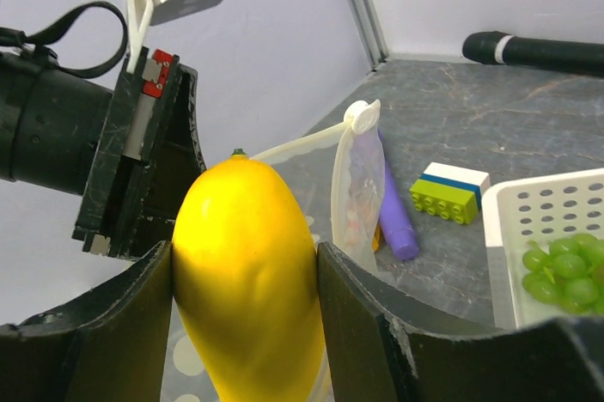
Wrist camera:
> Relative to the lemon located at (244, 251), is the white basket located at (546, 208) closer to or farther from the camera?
farther
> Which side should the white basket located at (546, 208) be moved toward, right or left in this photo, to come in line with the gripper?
left
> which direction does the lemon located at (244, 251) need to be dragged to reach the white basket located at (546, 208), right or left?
right
